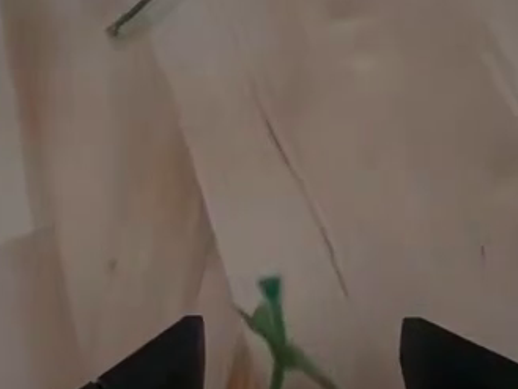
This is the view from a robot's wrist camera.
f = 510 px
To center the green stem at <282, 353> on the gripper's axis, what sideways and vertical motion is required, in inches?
left by 0.1 inches, then down by 0.6 inches
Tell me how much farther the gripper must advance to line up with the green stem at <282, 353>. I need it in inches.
0.9 inches
